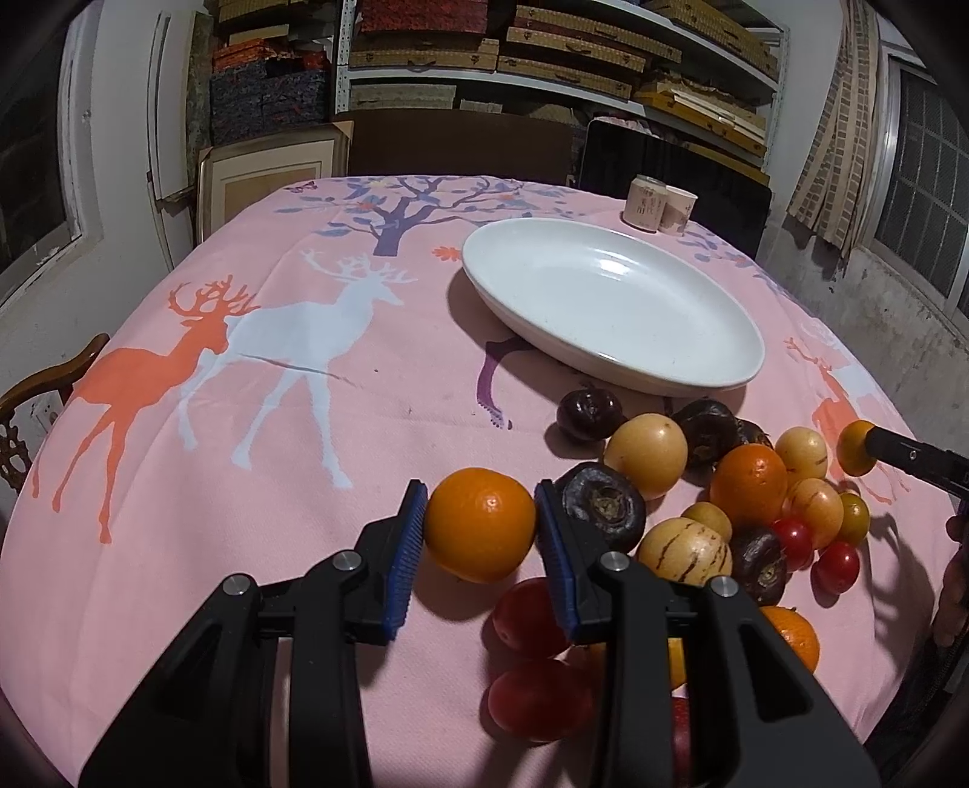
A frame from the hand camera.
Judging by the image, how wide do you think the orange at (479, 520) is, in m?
0.033 meters.

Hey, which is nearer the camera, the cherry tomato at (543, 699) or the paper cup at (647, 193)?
The cherry tomato.

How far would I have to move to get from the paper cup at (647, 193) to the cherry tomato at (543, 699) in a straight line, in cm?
63.9 centimeters.

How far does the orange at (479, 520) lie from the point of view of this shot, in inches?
3.9 inches.

